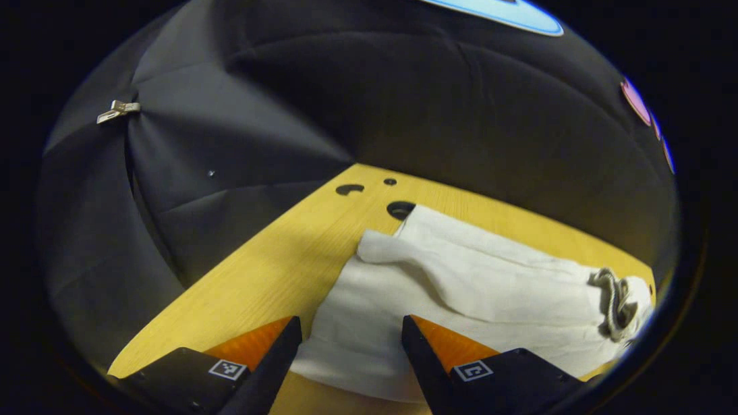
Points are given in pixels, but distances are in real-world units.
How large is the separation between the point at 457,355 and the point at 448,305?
2.83 inches

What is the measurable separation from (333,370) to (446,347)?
0.241 feet

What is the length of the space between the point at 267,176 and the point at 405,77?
0.337 m

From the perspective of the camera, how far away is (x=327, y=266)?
18.6 centimetres

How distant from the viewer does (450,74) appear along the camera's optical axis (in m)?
0.226

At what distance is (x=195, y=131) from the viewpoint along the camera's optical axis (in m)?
0.304

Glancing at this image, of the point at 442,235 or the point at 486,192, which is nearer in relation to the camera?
the point at 442,235

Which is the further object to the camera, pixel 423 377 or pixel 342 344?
pixel 342 344

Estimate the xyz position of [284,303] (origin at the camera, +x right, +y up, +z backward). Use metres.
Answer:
(-0.065, -0.084, -0.143)

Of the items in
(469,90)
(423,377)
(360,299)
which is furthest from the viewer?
(469,90)

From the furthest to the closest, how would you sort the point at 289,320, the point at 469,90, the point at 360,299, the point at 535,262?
the point at 469,90, the point at 535,262, the point at 360,299, the point at 289,320

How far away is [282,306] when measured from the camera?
0.460 feet

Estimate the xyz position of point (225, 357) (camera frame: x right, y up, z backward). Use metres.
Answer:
(-0.069, -0.082, -0.062)

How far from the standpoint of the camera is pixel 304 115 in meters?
0.349

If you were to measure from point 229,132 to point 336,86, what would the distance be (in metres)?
0.231

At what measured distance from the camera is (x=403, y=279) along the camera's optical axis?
17.1 centimetres

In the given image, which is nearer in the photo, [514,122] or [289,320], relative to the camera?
[289,320]

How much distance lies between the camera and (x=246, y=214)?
0.426m

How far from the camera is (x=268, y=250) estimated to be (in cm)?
19.4

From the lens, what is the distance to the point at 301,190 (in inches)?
17.05

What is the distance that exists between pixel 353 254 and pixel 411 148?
23.4 cm

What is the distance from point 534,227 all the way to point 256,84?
566 mm

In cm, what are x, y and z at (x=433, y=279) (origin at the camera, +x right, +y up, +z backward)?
(5.5, -6.8, -16.7)
